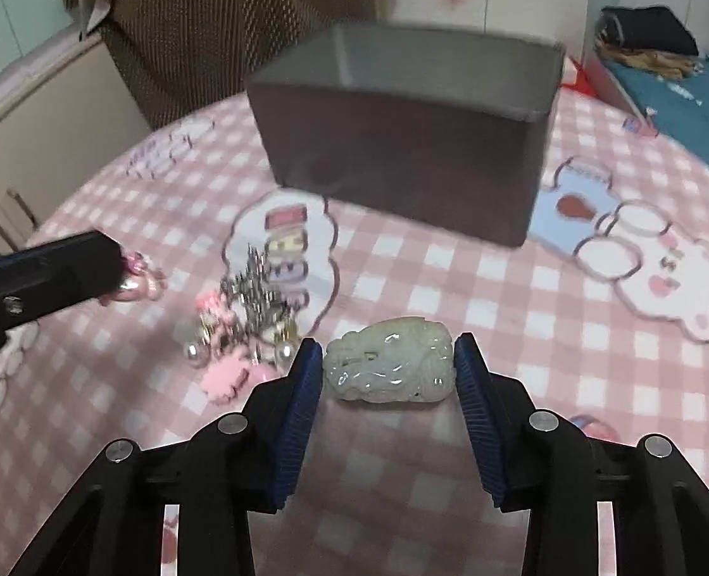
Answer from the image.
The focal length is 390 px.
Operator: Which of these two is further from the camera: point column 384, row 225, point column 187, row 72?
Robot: point column 187, row 72
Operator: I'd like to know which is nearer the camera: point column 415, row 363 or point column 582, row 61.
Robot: point column 415, row 363
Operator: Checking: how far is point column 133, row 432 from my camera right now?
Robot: 14.1 cm
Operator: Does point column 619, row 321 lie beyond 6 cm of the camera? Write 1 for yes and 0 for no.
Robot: 1
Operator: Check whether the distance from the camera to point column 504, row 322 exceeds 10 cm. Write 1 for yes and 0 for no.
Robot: 1
